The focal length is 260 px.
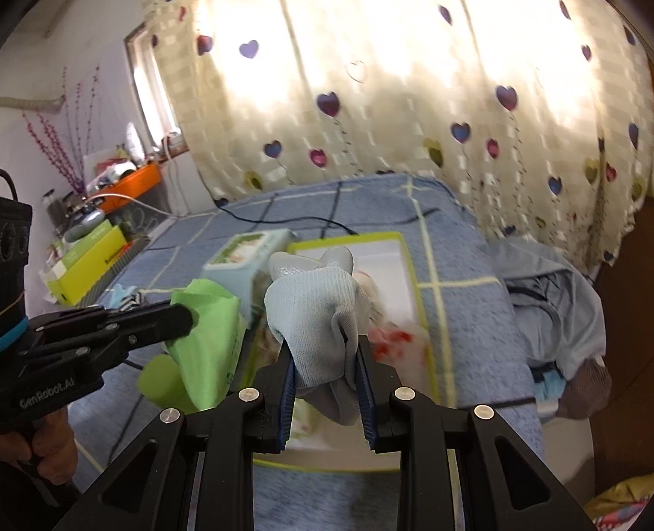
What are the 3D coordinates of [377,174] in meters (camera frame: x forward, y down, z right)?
(0.603, -0.222, 0.121)

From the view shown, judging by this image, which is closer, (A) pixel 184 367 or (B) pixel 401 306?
(A) pixel 184 367

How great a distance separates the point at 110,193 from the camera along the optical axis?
567mm

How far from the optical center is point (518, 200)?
1.812ft

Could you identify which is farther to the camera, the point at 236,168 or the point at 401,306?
the point at 236,168

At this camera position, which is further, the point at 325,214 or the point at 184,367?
the point at 325,214

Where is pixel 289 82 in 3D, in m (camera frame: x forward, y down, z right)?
(0.511, -0.438, -0.086)

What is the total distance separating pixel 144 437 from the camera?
4.8 centimetres

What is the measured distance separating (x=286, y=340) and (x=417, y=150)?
0.60 metres

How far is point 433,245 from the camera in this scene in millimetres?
352

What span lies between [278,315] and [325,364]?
3.1 centimetres

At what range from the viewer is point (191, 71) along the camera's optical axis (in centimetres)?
44.2

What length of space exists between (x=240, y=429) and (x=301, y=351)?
4.5cm

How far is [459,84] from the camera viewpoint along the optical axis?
39.4cm

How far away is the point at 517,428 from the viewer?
0.14 m

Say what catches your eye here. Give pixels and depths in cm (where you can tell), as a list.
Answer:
- blue jacket (555, 302)
- light blue work glove (320, 319): 10.7 cm

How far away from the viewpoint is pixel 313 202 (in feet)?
1.84

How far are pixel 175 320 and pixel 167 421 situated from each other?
0.267 ft
